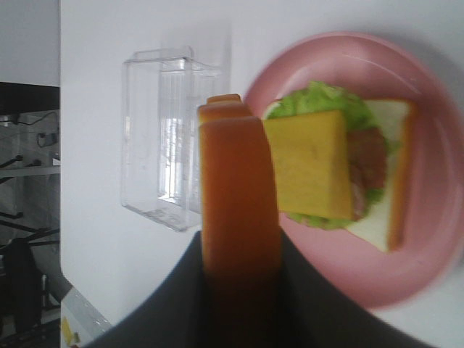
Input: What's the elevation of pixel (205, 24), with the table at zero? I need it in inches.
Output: 0.0
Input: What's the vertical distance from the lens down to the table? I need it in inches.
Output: 11.1
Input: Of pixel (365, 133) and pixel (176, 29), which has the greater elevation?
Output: pixel (365, 133)
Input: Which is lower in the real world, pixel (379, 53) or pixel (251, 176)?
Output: pixel (379, 53)
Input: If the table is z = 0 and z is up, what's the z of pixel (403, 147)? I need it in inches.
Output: 0.9
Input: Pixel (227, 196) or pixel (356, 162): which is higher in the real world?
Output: pixel (227, 196)
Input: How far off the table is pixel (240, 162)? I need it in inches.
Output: 8.7
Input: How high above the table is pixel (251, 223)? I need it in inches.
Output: 8.7
